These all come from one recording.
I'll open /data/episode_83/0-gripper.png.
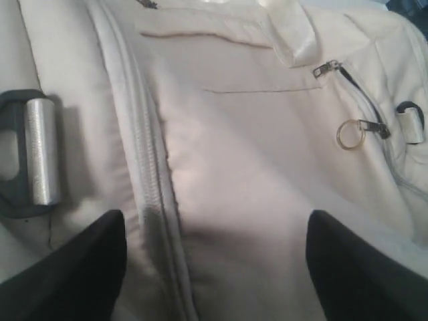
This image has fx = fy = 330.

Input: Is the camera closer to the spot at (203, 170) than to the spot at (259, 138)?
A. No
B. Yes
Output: B
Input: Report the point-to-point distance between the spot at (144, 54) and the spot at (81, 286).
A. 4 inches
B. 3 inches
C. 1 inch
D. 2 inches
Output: A
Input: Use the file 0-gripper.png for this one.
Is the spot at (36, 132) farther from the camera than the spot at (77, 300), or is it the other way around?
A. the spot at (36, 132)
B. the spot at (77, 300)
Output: A
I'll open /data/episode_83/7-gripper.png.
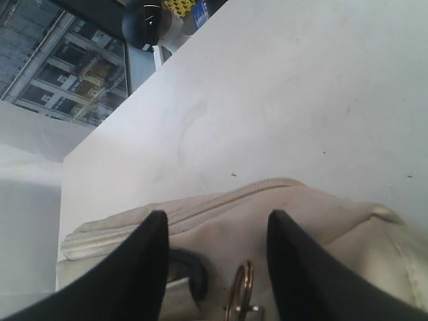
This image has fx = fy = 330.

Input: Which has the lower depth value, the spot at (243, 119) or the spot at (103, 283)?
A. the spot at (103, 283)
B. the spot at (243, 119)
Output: A
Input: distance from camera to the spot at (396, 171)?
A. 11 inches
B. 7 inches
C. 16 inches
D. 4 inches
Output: A
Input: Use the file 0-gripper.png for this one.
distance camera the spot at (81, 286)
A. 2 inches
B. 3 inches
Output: B
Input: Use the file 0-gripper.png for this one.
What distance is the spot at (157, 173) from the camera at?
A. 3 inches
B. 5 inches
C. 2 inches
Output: B
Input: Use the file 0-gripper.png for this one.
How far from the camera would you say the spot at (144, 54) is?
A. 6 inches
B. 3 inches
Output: A
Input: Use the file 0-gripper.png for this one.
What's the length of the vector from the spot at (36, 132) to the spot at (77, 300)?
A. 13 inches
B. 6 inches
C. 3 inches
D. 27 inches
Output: C
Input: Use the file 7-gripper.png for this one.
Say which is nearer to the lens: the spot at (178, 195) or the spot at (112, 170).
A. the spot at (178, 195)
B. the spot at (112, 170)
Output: A
